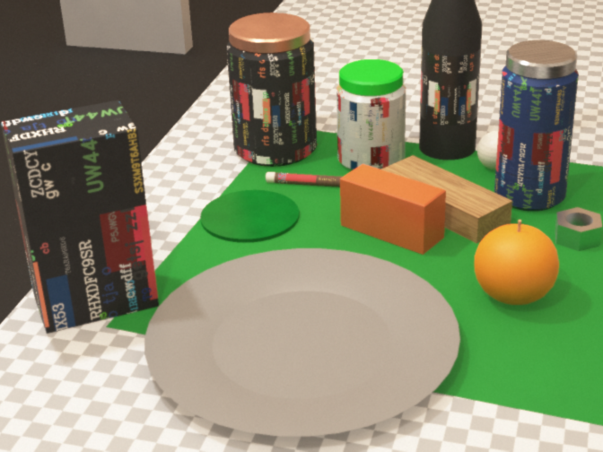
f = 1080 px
**How far back from the lens is the coaster @ <249, 216>, in inches? Number only.**
40.5

**Find out if the plate @ <301, 342> is farther than 72 inches from the camera**
nope

**Given 60 inches, is the block @ <462, 199> nearer the camera than that?**
yep

**is the spot at pixel <197, 275> closer than 60 inches to the camera**
yep

